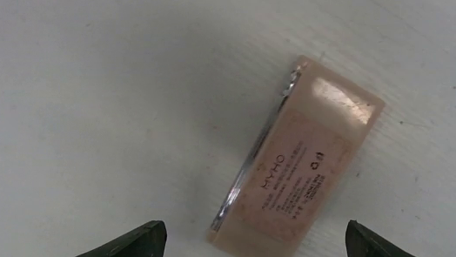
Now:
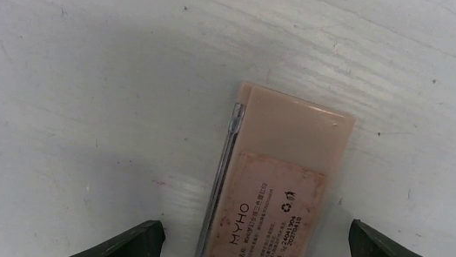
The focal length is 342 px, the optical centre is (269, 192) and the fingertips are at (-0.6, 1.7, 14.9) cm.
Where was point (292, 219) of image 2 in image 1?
[317, 177]
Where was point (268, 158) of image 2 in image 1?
[309, 120]
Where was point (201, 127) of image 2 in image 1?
[258, 87]
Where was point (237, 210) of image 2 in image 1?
[273, 159]
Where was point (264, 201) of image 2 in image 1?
[297, 156]
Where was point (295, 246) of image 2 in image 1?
[315, 200]
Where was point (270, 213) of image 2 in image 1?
[300, 168]
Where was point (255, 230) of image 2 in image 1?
[284, 180]
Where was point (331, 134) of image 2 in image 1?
[364, 112]
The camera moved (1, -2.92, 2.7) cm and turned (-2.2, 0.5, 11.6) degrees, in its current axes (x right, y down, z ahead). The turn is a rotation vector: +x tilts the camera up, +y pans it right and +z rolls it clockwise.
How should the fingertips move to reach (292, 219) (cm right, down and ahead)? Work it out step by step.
In image 1: (317, 177)
Lens distortion: small
Without the rotation = (317, 177) rotated by (2.2, -0.5, -11.6) degrees = (309, 155)
Disparity in y = 155 - 219 = -64 px
Pixels from centre = 155 - 192 = -37 px
Depth = (focal length * move down - pixels from centre * move ahead) / disparity = (342 * (-2.92) - (-37) * 2.7) / (-64) = (-998.64 - (-99.9)) / (-64) = -898.74 / (-64) = 14.0 cm
Right of the camera = (x - centre x) * depth / focal length = (292 - 269) * 14.0 / 342 = 0.9 cm
Down from the camera = (y - centre y) * depth / focal length = (219 - 192) * 14.0 / 342 = 1.1 cm
Offset = (right, down, depth) - fingertips = (0.9, 1.1, 14.0) - (-0.6, 1.7, 14.9) = (1.5, -0.6, -0.9) cm
Between the fingers? maybe
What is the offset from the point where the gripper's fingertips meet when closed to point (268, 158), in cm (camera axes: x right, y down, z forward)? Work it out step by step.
In image 1: (309, 120)
Lens distortion: small
Without the rotation = (309, 120) rotated by (2.2, -0.5, -11.6) degrees = (290, 100)
Disparity in y = 100 - 158 = -58 px
Pixels from centre = 100 - 192 = -92 px
Depth = (focal length * move down - pixels from centre * move ahead) / disparity = (342 * (-2.92) - (-92) * 2.7) / (-58) = (-998.64 - (-248.4)) / (-58) = -750.24 / (-58) = 12.9 cm
Right of the camera = (x - centre x) * depth / focal length = (268 - 269) * 12.9 / 342 = 0.0 cm
Down from the camera = (y - centre y) * depth / focal length = (158 - 192) * 12.9 / 342 = -1.3 cm
Offset = (right, down, depth) - fingertips = (0.0, -1.3, 12.9) - (-0.6, 1.7, 14.9) = (0.6, -3.0, -2.0) cm
Between the fingers? no
